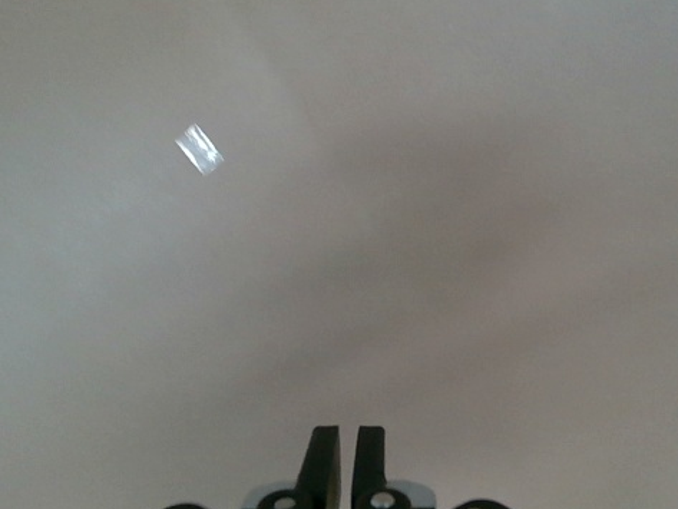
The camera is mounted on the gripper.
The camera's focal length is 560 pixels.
real distance the spot at pixel x=466, y=220 to the spot at pixel x=349, y=125 - 116 millimeters.
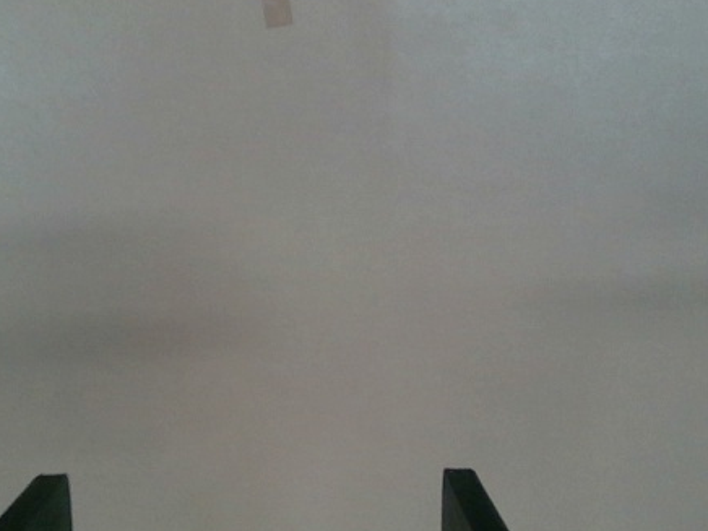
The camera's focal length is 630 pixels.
real distance the spot at pixel x=263, y=439 to the spot at pixel x=621, y=336 - 361 millimeters.
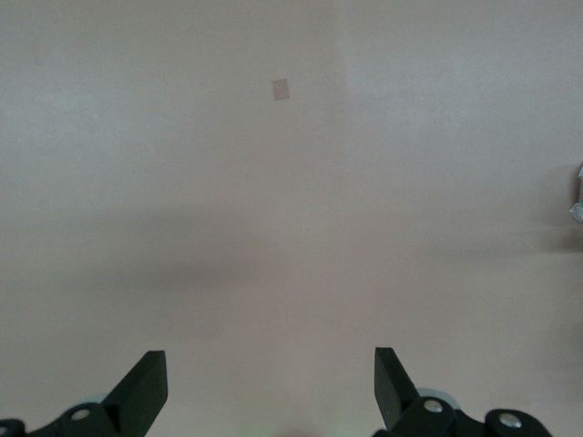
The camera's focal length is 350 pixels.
real distance the spot at pixel x=70, y=38 to the spot at pixel x=95, y=415 - 605 millimeters.
